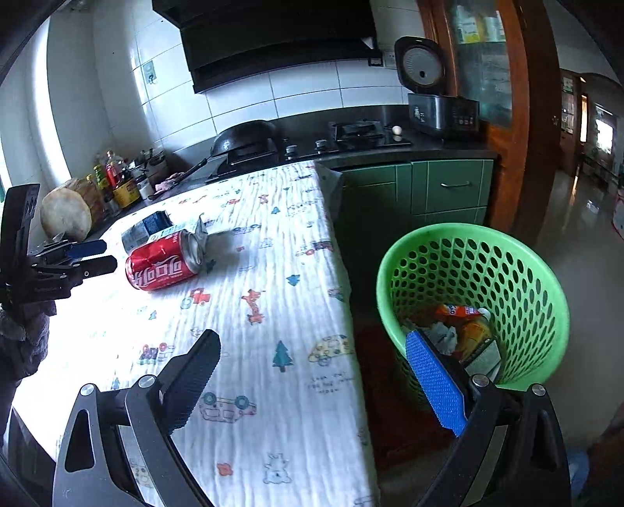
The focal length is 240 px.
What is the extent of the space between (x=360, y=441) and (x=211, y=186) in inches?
27.70

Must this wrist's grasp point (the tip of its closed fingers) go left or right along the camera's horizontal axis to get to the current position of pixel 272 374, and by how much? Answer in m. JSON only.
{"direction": "left", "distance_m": 0.034}

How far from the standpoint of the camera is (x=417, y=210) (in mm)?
809

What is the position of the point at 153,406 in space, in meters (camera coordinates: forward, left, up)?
(0.055, 0.051, -0.045)

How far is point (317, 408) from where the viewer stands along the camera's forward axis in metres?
0.16

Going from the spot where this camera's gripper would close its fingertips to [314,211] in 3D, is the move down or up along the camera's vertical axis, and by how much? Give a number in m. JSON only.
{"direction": "up", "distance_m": 0.125}

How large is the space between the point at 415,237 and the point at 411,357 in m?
0.26

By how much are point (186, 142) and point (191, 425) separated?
131.9 cm

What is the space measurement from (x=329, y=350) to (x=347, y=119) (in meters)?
1.18

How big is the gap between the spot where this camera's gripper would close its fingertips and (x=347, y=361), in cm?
7.8

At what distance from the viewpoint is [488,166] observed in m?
0.69

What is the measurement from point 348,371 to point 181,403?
14.0cm

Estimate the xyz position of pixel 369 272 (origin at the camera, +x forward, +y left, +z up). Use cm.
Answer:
(99.6, -24.8, -2.8)

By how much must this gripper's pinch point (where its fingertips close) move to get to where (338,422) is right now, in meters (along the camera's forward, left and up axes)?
(0.017, -0.019, -0.078)

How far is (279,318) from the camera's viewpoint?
234mm

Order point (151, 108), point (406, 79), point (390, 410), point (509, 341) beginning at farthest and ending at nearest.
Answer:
point (151, 108)
point (406, 79)
point (390, 410)
point (509, 341)

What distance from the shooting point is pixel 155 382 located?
65 mm

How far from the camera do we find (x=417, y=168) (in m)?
0.70

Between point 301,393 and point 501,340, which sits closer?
point 301,393

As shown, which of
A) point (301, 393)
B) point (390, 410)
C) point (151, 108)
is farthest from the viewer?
point (151, 108)

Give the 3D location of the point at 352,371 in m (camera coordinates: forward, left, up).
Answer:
(0.179, -0.034, -0.086)

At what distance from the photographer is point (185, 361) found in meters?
0.08

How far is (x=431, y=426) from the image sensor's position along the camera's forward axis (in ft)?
1.03

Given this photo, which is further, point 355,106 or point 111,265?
point 355,106

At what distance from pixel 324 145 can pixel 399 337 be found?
754mm

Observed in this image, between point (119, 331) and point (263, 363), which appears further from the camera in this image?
point (119, 331)

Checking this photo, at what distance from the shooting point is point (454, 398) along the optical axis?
62 mm
